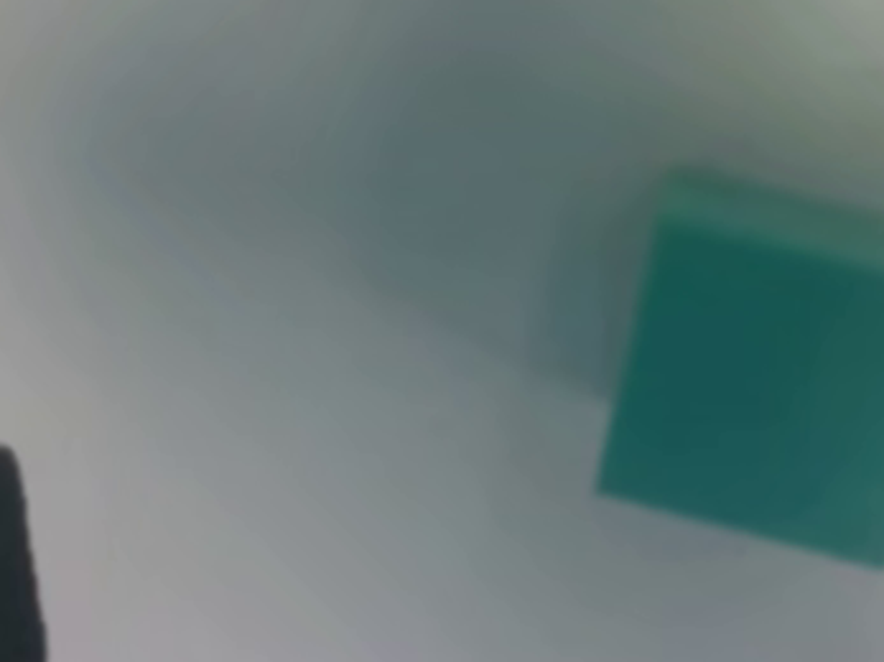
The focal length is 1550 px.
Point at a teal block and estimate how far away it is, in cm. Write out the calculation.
Pixel: (793, 314)
Edge pixels: (742, 529), (819, 204)
Size in pixels = √((819 − 742)² + (529 − 204)²) = 334 px
Physical size ≈ 4.7 cm
Distance from the camera = focal length × physical size ÷ size in pixels = 1550 × 4.7 ÷ 334 = 21.8 cm
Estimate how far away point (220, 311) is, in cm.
24.6
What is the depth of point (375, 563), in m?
0.252
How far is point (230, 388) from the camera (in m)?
0.249
